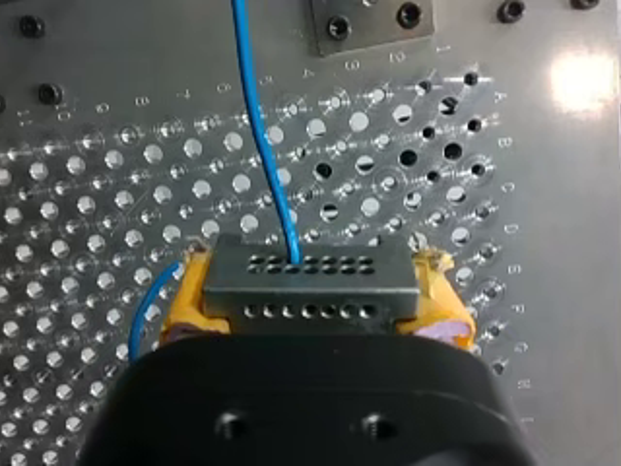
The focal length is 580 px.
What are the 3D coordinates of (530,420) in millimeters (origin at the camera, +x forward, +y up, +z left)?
(297, -96, -112)

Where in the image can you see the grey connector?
[307,296]

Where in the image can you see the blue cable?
[266, 146]

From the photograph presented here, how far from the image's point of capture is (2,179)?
296mm

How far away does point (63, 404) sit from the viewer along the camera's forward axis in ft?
1.063

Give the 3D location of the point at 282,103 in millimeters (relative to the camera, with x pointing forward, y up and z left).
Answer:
(271, 60, 13)

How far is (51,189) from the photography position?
0.293 metres

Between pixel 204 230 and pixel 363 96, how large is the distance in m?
0.101

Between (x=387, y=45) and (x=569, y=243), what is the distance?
0.409ft

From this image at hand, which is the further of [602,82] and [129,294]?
[129,294]

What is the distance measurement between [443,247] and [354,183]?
53 mm

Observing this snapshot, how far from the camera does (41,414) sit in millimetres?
327

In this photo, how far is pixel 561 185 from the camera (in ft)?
0.876

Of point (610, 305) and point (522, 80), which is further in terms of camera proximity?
point (610, 305)

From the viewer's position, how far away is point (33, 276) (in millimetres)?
306

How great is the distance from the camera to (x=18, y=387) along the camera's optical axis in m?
0.324

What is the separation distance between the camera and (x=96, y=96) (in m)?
0.279

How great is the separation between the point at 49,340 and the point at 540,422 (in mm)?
262

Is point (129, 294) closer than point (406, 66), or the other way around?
point (406, 66)
